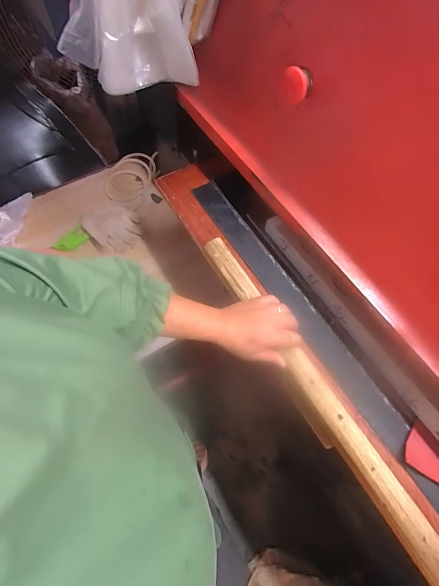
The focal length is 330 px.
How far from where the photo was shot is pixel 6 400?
0.21 m

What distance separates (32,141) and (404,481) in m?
1.60

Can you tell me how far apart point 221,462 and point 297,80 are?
1438 millimetres

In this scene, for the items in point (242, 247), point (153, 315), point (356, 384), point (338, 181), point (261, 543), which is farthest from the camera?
point (261, 543)

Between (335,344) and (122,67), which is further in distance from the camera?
(335,344)

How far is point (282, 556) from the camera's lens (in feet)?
3.96

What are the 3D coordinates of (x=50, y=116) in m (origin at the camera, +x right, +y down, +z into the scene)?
(-0.727, -0.760, 1.330)

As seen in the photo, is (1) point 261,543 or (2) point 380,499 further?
(1) point 261,543

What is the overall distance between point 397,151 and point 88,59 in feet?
1.37

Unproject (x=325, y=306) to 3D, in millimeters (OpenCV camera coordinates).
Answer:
(168, 19, 547)

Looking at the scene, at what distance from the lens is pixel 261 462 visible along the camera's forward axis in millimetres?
1403

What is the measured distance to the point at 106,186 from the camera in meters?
1.01

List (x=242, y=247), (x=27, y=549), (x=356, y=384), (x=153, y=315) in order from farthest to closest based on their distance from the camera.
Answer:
1. (x=242, y=247)
2. (x=356, y=384)
3. (x=153, y=315)
4. (x=27, y=549)

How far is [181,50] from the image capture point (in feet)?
1.38

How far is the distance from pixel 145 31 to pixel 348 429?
58.9 cm

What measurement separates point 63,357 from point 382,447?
44.0 centimetres

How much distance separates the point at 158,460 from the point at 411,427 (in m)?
0.38

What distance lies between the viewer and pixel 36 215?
0.92 m

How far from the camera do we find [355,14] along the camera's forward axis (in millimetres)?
315

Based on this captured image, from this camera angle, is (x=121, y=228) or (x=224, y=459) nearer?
(x=121, y=228)

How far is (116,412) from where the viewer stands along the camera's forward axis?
27.3 centimetres

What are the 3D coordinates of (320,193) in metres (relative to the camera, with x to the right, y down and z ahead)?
(0.148, -0.148, 0.491)

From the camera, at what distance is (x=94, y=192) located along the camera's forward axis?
1.00 m
